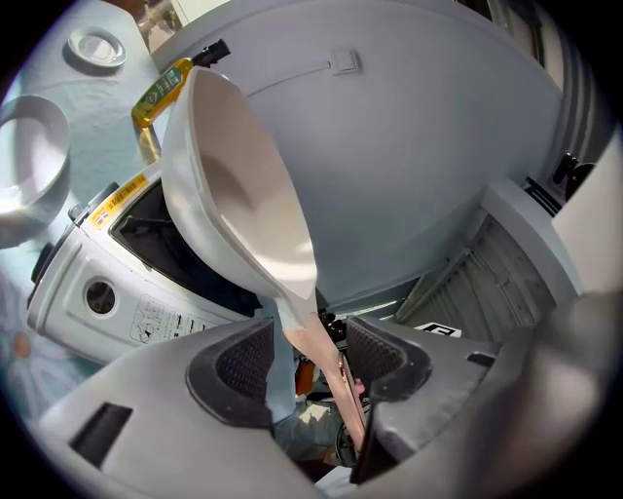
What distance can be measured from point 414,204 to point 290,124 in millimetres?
796

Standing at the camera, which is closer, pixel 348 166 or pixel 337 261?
pixel 348 166

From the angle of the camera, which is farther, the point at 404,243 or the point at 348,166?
the point at 404,243

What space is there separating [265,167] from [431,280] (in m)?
2.508

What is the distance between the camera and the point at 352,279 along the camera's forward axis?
131.0 cm

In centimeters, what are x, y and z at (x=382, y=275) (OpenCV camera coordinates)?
(70.0, 26.5, 134.9)

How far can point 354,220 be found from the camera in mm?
815

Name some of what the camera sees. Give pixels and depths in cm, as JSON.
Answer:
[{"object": "pan", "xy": [243, 186], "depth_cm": 26.5}]

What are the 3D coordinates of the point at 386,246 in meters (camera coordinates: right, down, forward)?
(0.565, -0.017, 1.020)

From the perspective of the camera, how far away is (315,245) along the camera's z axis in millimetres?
915

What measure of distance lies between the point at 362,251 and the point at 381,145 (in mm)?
695

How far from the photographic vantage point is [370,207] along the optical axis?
29.77 inches

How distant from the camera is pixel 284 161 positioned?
54.1cm

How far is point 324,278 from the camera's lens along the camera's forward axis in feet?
4.009

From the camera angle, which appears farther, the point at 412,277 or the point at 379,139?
the point at 412,277

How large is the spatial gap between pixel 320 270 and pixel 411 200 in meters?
0.786

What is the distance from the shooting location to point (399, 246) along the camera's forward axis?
104.3cm

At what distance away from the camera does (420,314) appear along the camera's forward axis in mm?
2649
